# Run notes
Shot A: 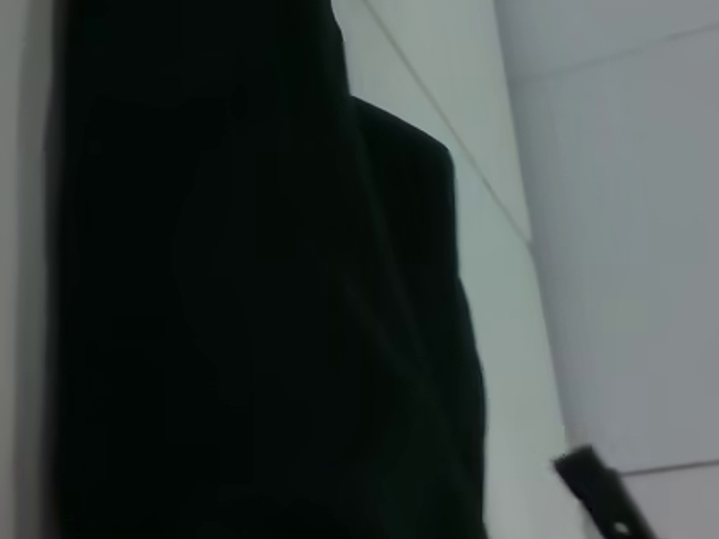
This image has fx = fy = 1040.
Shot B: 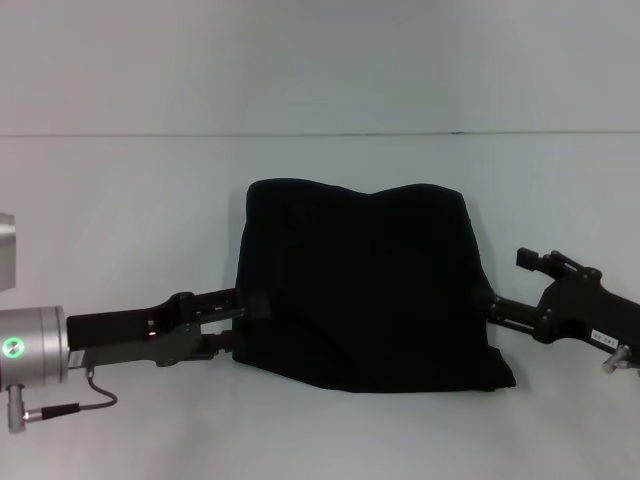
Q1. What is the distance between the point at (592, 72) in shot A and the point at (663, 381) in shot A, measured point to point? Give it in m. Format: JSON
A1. {"estimate_m": 0.273}

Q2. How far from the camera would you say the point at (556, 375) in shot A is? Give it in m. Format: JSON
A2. {"estimate_m": 0.877}

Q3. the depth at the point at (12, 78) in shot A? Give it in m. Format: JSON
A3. {"estimate_m": 0.220}

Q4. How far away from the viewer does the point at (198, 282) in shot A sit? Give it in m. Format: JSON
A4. {"estimate_m": 0.229}

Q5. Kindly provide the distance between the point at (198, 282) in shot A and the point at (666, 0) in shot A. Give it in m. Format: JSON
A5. {"estimate_m": 0.780}

